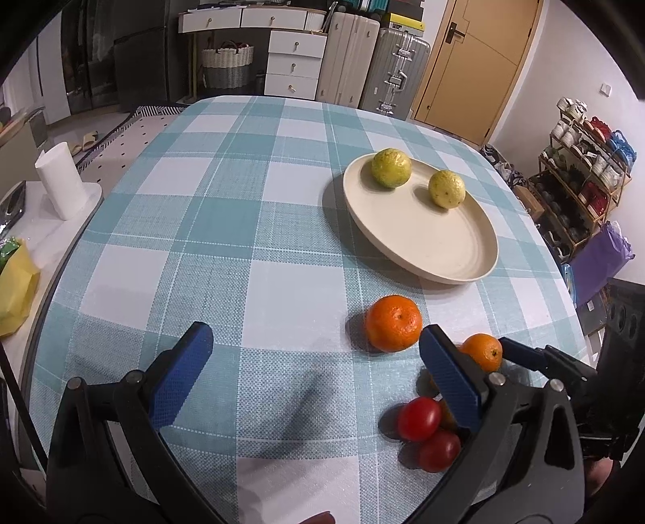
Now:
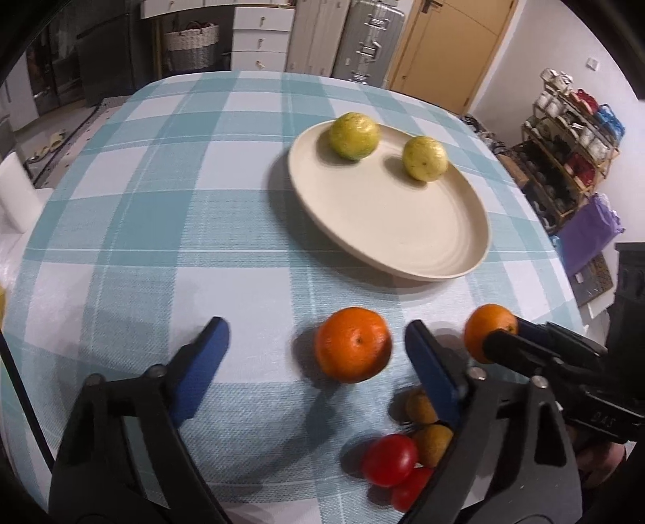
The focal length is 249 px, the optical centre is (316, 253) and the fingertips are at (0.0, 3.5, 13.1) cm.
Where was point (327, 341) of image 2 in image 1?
[375, 316]
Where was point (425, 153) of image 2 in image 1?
[447, 184]
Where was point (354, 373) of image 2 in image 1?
[396, 340]
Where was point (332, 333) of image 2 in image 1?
[379, 311]
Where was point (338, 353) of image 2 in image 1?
[384, 324]
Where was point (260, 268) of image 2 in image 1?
[320, 266]
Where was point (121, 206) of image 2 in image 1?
[192, 206]
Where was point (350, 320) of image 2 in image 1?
[392, 302]
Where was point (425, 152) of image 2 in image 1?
[447, 183]
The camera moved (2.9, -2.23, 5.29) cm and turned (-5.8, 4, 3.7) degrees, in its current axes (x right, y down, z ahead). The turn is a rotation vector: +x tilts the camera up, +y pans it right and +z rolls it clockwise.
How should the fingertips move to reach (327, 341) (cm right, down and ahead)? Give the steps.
Same point in image 1: (375, 316)
Lens distortion: small
Corrected for the turn = (375, 316) rotated by (5.8, -4, -3.7) degrees = (359, 286)
Shift in y = 286 - 341 = -55 px
Pixels from centre = 286 - 253 = 33 px
Depth = (focal length * move down - pixels from centre * move ahead) / shift = (249 * (-2.23) - 33 * 5.29) / (-55) = (-555.27 - 174.57) / (-55) = -729.84 / (-55) = 13.3 cm
Right of the camera ~ 0.6 cm
Down from the camera ~ 4.9 cm
From the fingertips = (right, down, depth) - fingertips = (0.6, 4.9, 13.3) - (0.0, 3.5, 13.1) = (0.6, 1.4, 0.2) cm
Would closing now pinch that exact spot? maybe
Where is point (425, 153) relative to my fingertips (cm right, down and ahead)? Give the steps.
Same point in image 1: (447, 184)
Lens distortion: too large to triangulate
Depth by eye ~ 23.9 cm
Right of the camera ~ 12.0 cm
Down from the camera ~ -11.0 cm
From the fingertips = (right, down, depth) - fingertips = (12.0, -11.0, 23.9) - (0.0, 3.5, 13.1) = (12.0, -14.5, 10.8) cm
Would closing now pinch that exact spot? no
